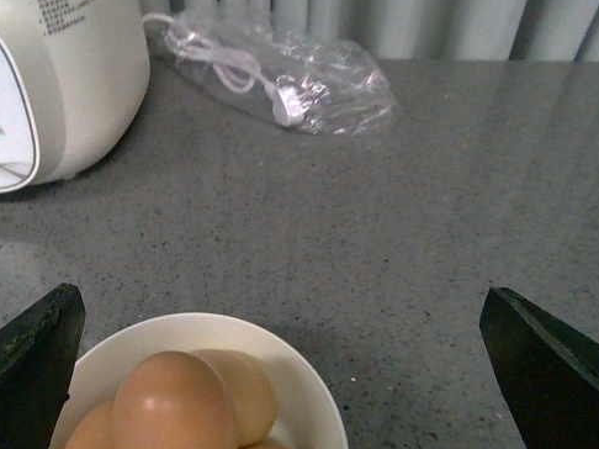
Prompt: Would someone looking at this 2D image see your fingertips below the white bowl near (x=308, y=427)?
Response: Nope.

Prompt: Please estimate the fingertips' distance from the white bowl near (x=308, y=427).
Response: About 120 mm from the white bowl near (x=308, y=427).

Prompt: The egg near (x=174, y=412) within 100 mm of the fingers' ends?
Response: Yep

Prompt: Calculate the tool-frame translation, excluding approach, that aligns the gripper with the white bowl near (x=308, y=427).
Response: It's 22 mm to the right and 109 mm down.

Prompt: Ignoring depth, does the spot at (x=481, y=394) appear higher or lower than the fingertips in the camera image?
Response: The spot at (x=481, y=394) is lower in the camera image.

